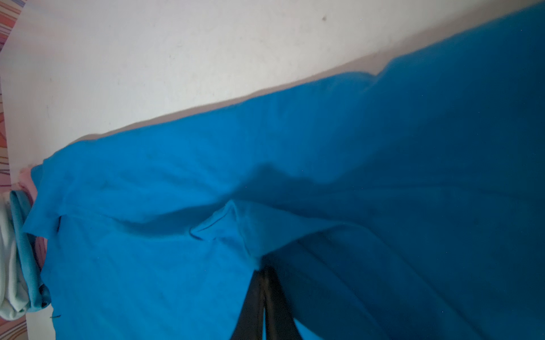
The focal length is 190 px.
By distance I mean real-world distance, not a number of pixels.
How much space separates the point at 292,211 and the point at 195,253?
3.65 inches

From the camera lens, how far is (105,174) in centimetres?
21.6

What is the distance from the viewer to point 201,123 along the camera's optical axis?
0.444ft

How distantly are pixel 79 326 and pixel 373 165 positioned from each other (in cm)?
44.6

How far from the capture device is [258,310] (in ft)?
0.22

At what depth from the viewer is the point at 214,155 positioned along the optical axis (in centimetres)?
13.3

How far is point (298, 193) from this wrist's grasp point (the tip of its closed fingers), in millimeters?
46

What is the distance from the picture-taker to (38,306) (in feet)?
1.03

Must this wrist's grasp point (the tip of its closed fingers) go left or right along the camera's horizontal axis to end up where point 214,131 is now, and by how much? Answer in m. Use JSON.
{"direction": "left", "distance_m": 0.031}

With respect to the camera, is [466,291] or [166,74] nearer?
[466,291]

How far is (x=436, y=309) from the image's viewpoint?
0.266 feet

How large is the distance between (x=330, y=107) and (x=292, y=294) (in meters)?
0.09

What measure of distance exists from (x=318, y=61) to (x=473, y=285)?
0.382 feet

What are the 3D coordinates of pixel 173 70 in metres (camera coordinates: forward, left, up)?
(0.165, 0.076, 0.080)

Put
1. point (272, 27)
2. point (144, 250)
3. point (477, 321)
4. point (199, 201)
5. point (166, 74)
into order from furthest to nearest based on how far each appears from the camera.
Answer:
point (144, 250) > point (166, 74) > point (199, 201) > point (272, 27) > point (477, 321)

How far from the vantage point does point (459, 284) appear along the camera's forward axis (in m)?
0.08

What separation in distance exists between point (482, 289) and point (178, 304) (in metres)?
0.20

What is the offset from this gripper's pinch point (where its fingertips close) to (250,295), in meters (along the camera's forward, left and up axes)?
(-0.021, 0.003, 0.005)

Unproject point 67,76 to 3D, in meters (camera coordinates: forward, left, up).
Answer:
(0.275, 0.279, 0.127)

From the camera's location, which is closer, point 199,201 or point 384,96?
point 384,96

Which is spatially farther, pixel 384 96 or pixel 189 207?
pixel 189 207

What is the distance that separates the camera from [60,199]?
0.886ft

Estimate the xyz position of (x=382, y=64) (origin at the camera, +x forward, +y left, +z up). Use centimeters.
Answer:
(9.2, -5.9, 4.8)

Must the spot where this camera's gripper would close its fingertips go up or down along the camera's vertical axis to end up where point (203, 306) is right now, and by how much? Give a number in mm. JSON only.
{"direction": "down", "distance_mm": 53}

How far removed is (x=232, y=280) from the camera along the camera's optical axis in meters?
0.14

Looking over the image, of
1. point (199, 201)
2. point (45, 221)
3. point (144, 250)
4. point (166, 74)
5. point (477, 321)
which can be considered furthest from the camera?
point (45, 221)

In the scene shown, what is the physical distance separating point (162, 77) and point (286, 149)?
0.14 m
